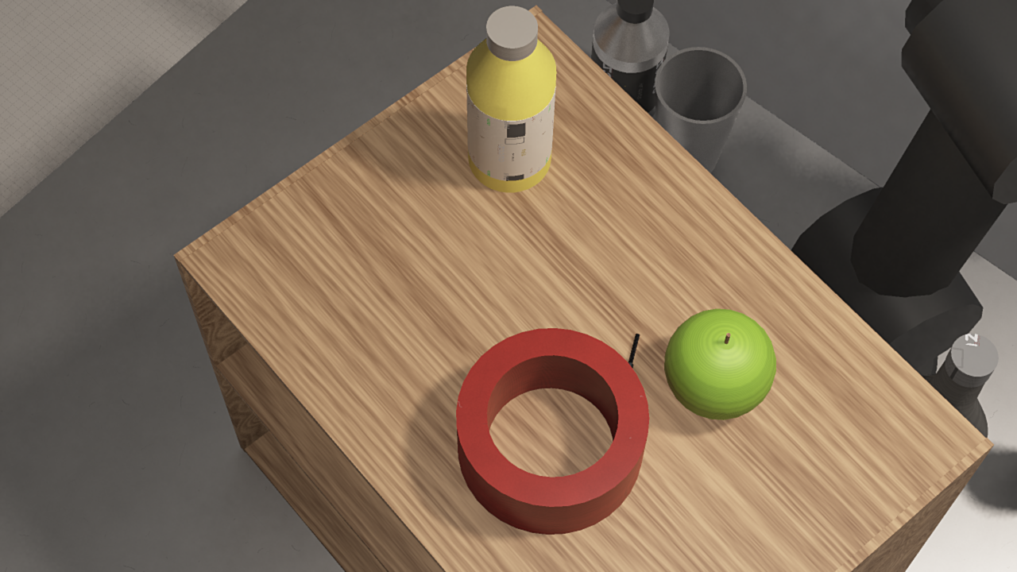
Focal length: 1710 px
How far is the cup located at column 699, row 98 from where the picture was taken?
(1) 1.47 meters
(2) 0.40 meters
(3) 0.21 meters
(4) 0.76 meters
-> (1) 1.47 meters
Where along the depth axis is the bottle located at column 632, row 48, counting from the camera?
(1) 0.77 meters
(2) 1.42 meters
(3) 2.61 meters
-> (2) 1.42 meters
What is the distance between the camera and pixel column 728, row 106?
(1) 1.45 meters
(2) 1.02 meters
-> (1) 1.45 meters
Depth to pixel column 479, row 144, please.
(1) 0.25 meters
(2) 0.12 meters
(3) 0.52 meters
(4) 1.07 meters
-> (4) 1.07 meters
